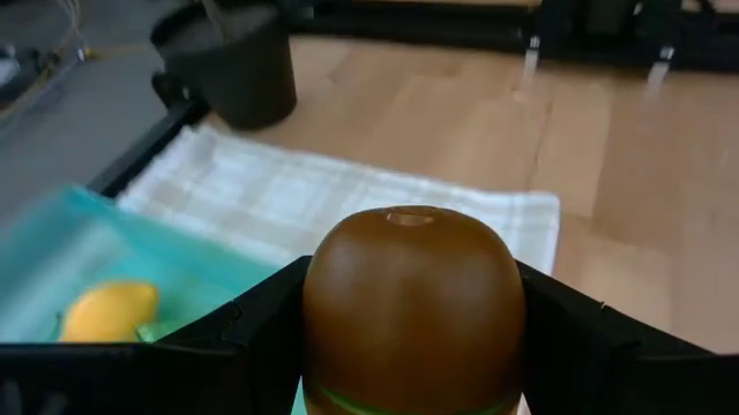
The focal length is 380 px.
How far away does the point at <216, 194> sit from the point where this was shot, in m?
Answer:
0.320 m, roughly.
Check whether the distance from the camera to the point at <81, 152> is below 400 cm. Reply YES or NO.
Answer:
YES.
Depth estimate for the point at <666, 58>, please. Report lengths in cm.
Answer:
It's roughly 31.6 cm from the lens.
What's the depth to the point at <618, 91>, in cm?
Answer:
Estimated at 32.8 cm.
